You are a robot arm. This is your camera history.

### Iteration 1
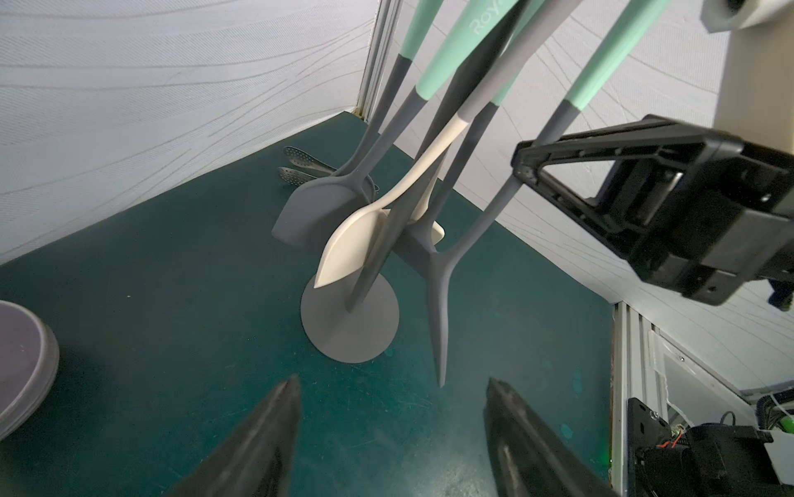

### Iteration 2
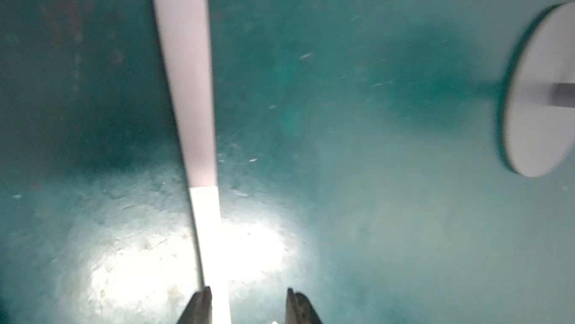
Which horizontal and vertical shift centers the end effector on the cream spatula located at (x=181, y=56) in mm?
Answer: left: 29 mm, up: 66 mm
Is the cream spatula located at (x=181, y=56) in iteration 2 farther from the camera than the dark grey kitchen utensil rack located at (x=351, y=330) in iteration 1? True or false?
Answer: false
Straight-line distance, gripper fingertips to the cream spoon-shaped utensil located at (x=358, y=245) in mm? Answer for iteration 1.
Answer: about 181 mm
